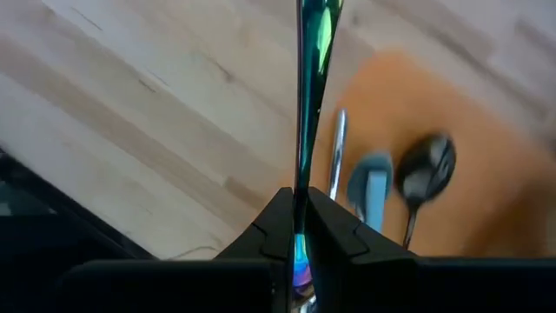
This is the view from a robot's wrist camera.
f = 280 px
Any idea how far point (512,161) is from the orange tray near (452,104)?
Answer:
About 74 millimeters apart.
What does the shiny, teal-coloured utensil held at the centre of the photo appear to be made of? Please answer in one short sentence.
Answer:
It appears to be made of polished metal with a coloured finish.
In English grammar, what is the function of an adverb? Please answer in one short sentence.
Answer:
An adverb modifies a verb, an adjective, another adverb or a whole clause.
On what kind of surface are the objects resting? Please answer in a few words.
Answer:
A light wooden-looking surface
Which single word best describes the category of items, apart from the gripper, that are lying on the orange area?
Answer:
Utensils
